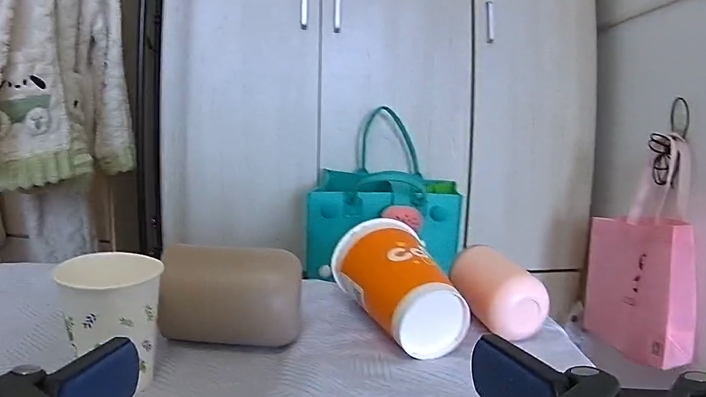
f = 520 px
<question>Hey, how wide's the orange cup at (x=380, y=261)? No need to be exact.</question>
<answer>0.07 m.</answer>
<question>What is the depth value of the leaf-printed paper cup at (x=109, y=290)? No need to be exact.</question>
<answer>0.28 m.</answer>
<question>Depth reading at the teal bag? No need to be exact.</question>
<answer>0.94 m.</answer>
